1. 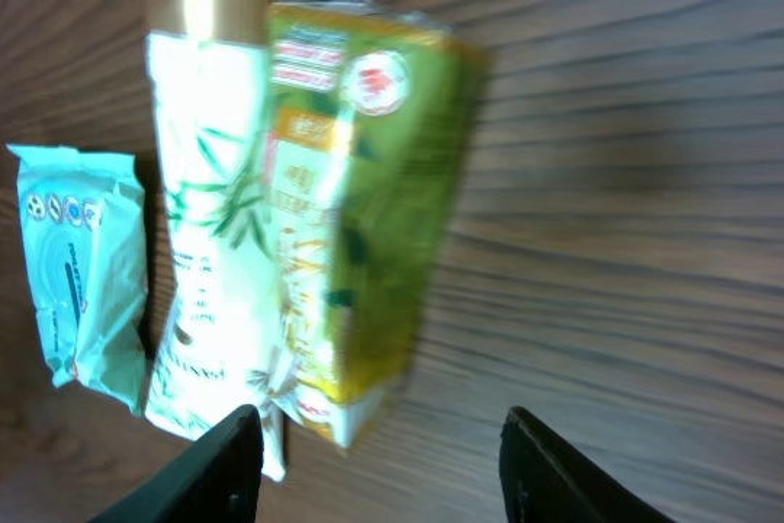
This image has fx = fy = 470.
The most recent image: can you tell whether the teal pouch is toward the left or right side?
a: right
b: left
b: left
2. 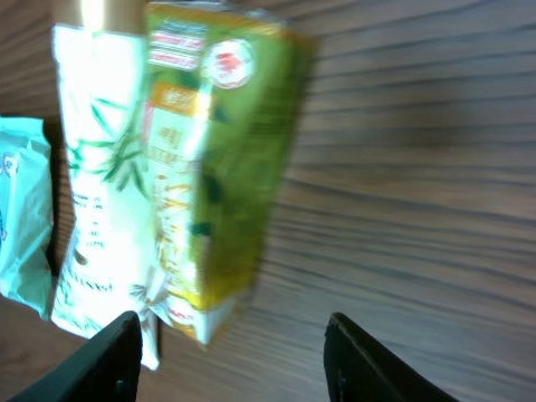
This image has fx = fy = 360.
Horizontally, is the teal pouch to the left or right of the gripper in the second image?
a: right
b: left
b: left
